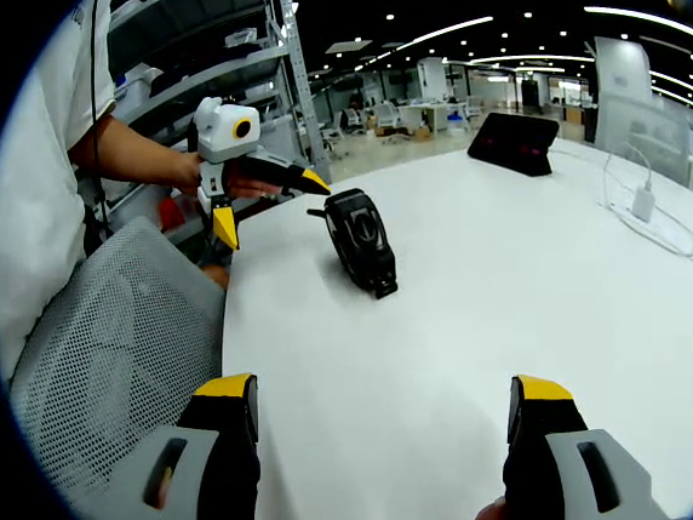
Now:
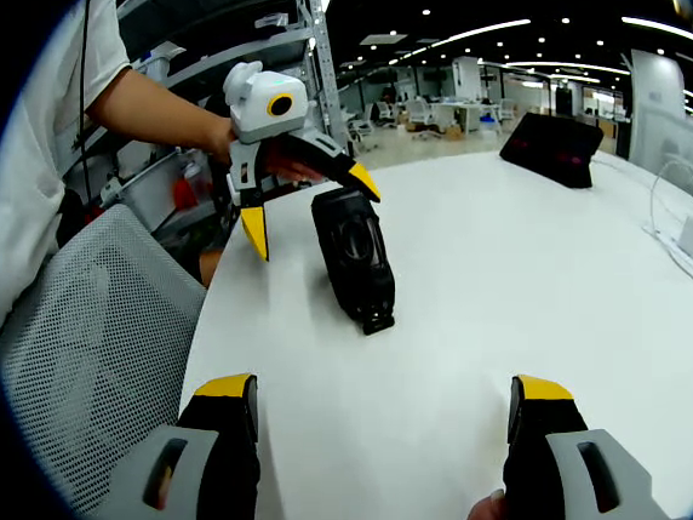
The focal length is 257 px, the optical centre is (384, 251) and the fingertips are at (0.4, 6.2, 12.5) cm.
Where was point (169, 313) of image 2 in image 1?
[193, 314]
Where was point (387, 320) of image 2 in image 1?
[392, 286]
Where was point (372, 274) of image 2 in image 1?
[377, 253]
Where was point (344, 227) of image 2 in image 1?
[356, 216]
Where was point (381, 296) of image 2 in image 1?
[384, 269]
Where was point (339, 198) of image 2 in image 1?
[350, 197]
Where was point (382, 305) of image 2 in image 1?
[387, 275]
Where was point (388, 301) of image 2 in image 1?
[391, 271]
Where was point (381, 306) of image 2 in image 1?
[386, 275]
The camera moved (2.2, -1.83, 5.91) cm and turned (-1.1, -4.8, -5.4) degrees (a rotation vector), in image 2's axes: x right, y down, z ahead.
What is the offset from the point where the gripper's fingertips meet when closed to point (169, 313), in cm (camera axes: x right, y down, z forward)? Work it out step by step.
Match in image 1: (193, 314)
Lens distortion: too large to triangulate
Depth by eye: about 19.5 cm
Right of the camera: about -22.8 cm
Down from the camera: about 6.6 cm
Offset = (right, down, depth) - fingertips = (-22.8, 6.6, 19.5) - (0.4, 6.2, 12.5) = (-23.2, 0.4, 7.0) cm
Between the fingers? no
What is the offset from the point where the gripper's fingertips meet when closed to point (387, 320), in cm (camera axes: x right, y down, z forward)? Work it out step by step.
Match in image 1: (392, 286)
Lens distortion: small
Corrected for the turn = (392, 286) rotated by (1.1, 4.8, 5.4) degrees = (410, 283)
Shift in y = 283 - 320 = -37 px
Pixels from centre = 283 - 251 = 32 px
Depth = (focal length * move down - pixels from centre * move ahead) / shift = (257 * (-1.83) - 32 * 5.91) / (-37) = (-470.31 - 189.12) / (-37) = -659.43 / (-37) = 17.8 cm
Right of the camera = (x - centre x) * depth / focal length = (387 - 384) * 17.8 / 257 = 0.2 cm
Down from the camera = (y - centre y) * depth / focal length = (320 - 251) * 17.8 / 257 = 4.8 cm
Offset = (right, down, depth) - fingertips = (0.2, 4.8, 17.8) - (0.4, 6.2, 12.5) = (-0.2, -1.4, 5.3) cm
Between the fingers? no
